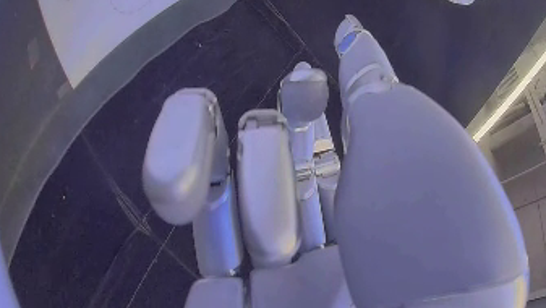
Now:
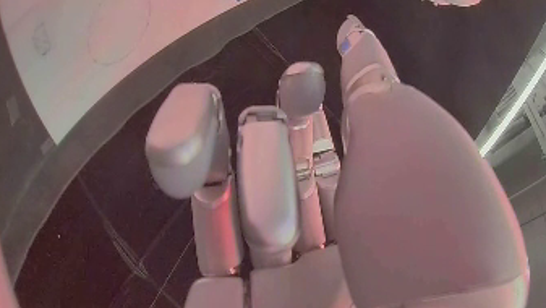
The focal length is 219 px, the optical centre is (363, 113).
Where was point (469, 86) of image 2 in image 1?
[470, 64]
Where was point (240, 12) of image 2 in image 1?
out of view
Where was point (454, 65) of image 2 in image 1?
[457, 41]
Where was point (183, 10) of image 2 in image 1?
out of view
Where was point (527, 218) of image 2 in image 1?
[520, 202]
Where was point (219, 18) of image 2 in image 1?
out of view
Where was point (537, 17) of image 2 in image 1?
[542, 2]
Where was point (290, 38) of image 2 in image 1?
[295, 3]
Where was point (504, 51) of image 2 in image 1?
[508, 32]
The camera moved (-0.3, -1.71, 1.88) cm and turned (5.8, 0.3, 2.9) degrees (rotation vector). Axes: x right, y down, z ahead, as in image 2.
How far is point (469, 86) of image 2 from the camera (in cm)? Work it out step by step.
Match in image 1: (470, 64)
Lens distortion: too large to triangulate
Estimated depth ≈ 118.4 cm
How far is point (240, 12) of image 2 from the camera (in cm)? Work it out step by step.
Match in image 1: out of view, so can't triangulate
Estimated depth ≈ 30.1 cm
